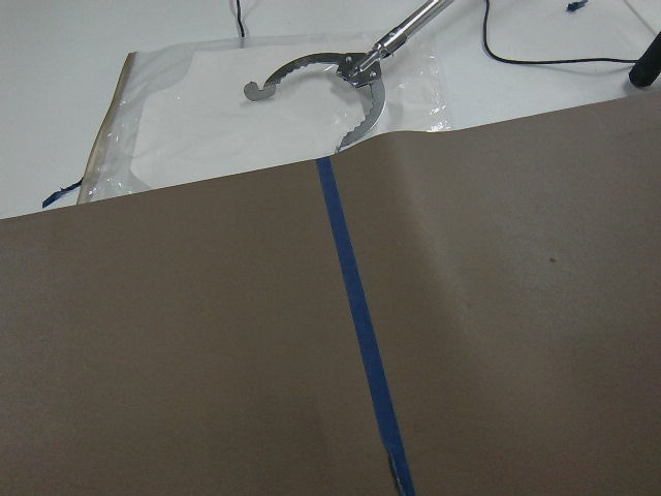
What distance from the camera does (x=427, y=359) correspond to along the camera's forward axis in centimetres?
26.6

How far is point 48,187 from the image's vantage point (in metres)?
0.493

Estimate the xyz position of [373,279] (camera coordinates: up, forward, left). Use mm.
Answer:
(-18, 294, -26)

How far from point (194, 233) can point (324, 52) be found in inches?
13.23

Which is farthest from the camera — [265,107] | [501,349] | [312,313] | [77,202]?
[265,107]

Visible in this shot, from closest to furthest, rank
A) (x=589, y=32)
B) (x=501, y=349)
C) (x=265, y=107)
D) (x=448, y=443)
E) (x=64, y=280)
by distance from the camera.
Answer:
1. (x=448, y=443)
2. (x=501, y=349)
3. (x=64, y=280)
4. (x=265, y=107)
5. (x=589, y=32)

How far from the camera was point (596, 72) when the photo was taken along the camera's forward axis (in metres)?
0.521

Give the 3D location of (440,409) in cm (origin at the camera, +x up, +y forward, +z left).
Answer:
(-8.3, 25.2, -5.7)

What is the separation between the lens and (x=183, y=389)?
0.887 ft

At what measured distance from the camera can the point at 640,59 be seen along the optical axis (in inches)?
19.29

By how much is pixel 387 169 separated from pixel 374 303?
10.0cm

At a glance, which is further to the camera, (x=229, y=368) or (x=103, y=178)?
(x=103, y=178)

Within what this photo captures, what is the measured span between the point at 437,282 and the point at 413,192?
68 millimetres

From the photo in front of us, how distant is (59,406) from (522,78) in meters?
0.523

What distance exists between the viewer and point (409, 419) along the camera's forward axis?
0.251 metres

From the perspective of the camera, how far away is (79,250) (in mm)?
325

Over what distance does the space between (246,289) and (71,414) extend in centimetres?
11.9

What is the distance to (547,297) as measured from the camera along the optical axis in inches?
11.03

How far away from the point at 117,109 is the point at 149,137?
0.225ft

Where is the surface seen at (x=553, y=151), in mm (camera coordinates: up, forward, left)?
(69, 335, -155)

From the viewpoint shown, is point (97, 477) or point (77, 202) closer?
point (97, 477)

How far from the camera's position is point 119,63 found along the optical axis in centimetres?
58.6

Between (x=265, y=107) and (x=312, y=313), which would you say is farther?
(x=265, y=107)
